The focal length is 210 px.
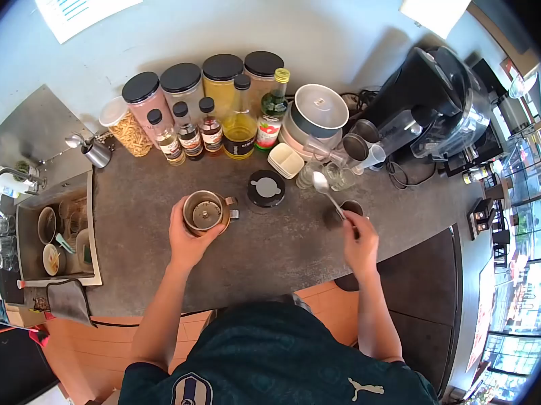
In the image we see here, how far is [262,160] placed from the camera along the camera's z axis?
23.61 inches

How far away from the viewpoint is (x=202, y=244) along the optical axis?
376 mm

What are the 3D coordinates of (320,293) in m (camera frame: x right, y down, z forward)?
(0.371, 0.652, 1.361)

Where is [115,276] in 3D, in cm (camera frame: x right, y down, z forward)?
(-43.1, 20.5, 43.6)

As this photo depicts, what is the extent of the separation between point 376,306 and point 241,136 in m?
0.534

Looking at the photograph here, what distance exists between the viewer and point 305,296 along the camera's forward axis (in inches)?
52.50

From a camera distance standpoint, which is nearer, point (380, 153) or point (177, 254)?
point (177, 254)

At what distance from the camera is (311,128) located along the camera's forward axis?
522mm

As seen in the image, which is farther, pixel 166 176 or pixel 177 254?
pixel 166 176

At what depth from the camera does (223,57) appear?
37.2cm

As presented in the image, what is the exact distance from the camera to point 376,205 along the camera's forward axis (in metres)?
0.614

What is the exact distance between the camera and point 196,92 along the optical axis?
39.0cm

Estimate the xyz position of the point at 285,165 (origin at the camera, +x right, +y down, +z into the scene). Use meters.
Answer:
(0.039, -0.099, 0.544)

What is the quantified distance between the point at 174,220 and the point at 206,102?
242 mm

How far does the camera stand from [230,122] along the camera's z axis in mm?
442

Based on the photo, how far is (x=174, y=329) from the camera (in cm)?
32.9

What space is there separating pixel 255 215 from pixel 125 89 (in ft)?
1.504

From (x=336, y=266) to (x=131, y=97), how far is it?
0.668 metres

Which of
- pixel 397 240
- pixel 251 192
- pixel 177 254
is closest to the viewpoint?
pixel 177 254

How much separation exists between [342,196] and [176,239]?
0.451 m

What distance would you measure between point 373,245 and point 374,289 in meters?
0.086

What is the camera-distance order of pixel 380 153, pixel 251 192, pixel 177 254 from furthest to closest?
pixel 380 153, pixel 251 192, pixel 177 254
